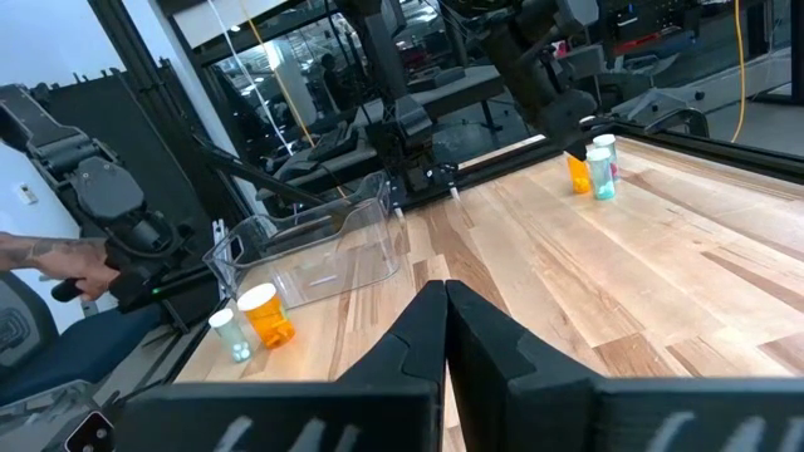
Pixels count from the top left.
### Teleop here, how wide is the orange bottle near x=260, y=301 so I can set the jaws? Measure in cm.
~3.8 centimeters

### Length of the orange bottle near x=260, y=301 (longest side)? Measure in cm.
~7.3 centimeters

### how far is it the small bottle near x=604, y=142 to the orange bottle near x=260, y=301
Measure in cm.
~48.1 centimeters

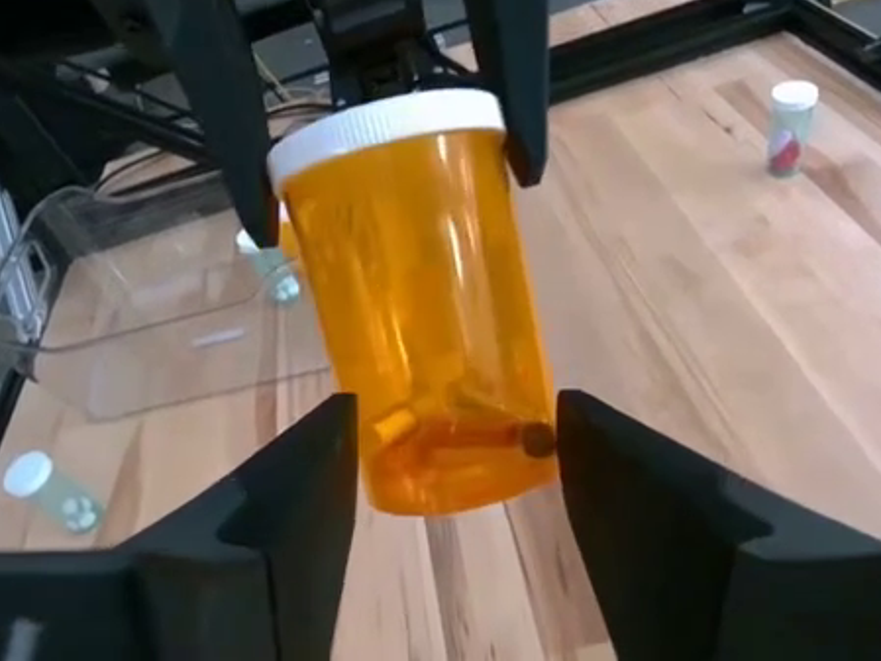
### Teleop here, how wide is the orange medicine bottle near x=389, y=179 so I can set the jaws? Measure in cm.
~3.6 centimeters

### Length of the orange medicine bottle near x=389, y=179 (longest side)? Measure in cm.
~6.6 centimeters

### how far is it the orange medicine bottle near x=389, y=179 to the small bottle near x=795, y=95
Measure in cm.
~43.5 centimeters

